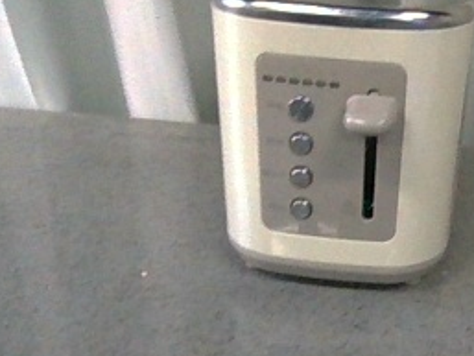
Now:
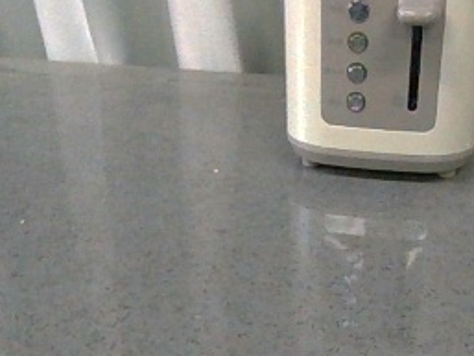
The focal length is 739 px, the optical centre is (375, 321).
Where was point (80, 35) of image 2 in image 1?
[15, 78]
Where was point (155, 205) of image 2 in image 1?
[66, 328]
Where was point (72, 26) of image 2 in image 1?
[6, 67]
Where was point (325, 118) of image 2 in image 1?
[266, 224]
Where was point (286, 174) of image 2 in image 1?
[225, 279]
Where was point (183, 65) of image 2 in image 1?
[132, 112]
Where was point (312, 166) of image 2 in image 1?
[255, 270]
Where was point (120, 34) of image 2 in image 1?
[62, 76]
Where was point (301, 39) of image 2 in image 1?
[236, 136]
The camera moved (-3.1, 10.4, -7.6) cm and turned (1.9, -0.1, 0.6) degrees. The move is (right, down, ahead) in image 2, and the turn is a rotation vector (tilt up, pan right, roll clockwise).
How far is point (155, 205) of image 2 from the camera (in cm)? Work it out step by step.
Same point in image 1: (66, 328)
Lens distortion: small
With the camera's turn undone = (66, 328) rotated by (-1.9, 0.1, -0.6) degrees = (67, 356)
Disparity in y = 356 - 205 = 151 px
Pixels from centre = 356 - 321 = 35 px
Depth = (focal length · move down - pixels from centre · move ahead) / disparity = (739 · 10.4 - 35 · (-7.6)) / 151 = (7685.6 - (-266)) / 151 = 7951.6 / 151 = 52.7 cm
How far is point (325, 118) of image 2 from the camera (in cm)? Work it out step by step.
Same point in image 1: (266, 224)
Lens distortion: small
With the camera's turn undone = (266, 224) rotated by (-1.9, 0.1, -0.6) degrees = (267, 250)
Disparity in y = 250 - 118 = 132 px
Pixels from centre = 250 - 321 = -71 px
Depth = (focal length · move down - pixels from centre · move ahead) / disparity = (739 · 10.4 - (-71) · (-7.6)) / 132 = (7685.6 - 539.6) / 132 = 7146 / 132 = 54.1 cm
